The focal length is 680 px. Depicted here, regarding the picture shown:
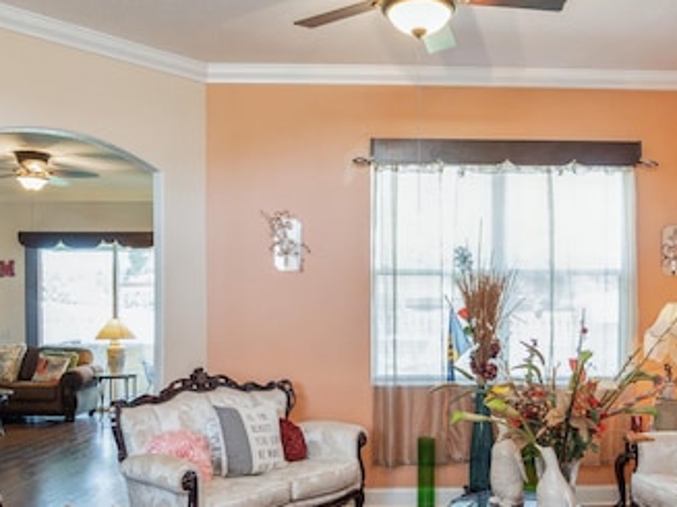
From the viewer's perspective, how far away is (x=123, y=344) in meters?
9.49

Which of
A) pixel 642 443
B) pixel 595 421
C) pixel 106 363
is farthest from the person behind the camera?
pixel 106 363

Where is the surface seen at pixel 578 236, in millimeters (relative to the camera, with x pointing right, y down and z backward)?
(1694, -111, -4680)

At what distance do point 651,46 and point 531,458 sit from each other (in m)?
3.02

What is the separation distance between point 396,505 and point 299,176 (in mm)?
2398

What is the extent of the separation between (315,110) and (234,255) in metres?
1.15

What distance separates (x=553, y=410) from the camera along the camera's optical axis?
241 cm

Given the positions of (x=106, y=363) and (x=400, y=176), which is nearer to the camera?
(x=400, y=176)

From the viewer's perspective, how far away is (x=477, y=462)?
4.12 m

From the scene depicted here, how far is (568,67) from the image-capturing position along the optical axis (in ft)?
15.4

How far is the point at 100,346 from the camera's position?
31.2 feet

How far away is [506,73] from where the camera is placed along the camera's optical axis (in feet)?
15.6

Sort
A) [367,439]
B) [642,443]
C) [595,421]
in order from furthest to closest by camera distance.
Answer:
[367,439]
[642,443]
[595,421]

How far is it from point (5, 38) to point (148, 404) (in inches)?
87.8

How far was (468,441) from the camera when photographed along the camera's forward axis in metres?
4.56

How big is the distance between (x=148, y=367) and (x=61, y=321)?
139cm

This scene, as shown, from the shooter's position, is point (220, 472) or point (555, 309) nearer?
point (220, 472)

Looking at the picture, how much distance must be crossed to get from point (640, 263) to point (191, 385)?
3.18m

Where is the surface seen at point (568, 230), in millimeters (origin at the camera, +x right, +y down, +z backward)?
(1619, -154, -4682)

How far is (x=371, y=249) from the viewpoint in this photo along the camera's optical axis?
15.6 ft

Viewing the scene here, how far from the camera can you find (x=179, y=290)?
4639mm

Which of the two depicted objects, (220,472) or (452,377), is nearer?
(220,472)

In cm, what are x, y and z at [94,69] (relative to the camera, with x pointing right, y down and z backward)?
(-149, -112, -448)
